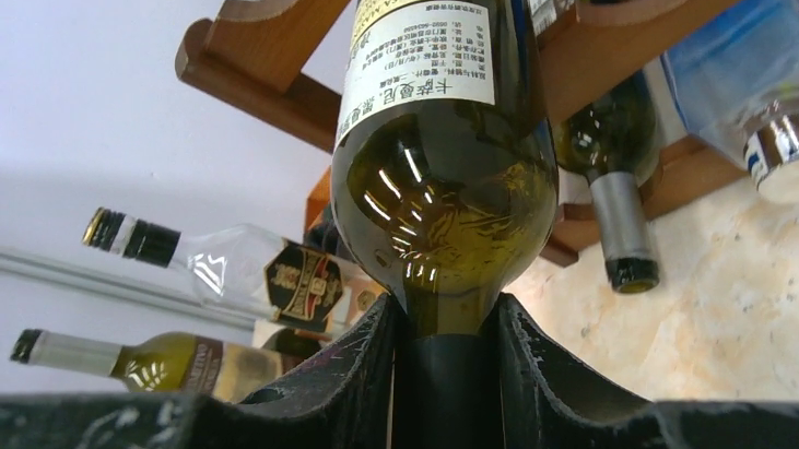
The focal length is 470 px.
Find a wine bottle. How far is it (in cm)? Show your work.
Pixel: (265, 278)
Edges: (220, 311), (243, 224)
Apparent size = √((243 − 220)² + (311 − 224)²) = 90 px
Actual size ≈ 6.8 cm
Distance = focal length × actual size ÷ apparent size = 470 × 6.8 ÷ 90 = 35.5 cm
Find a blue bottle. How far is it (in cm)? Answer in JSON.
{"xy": [764, 81], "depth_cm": 19.4}
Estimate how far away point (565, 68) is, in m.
0.21
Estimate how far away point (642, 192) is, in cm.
29.3
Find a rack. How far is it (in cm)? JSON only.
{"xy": [246, 49], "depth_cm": 20.1}
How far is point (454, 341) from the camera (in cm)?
11.0
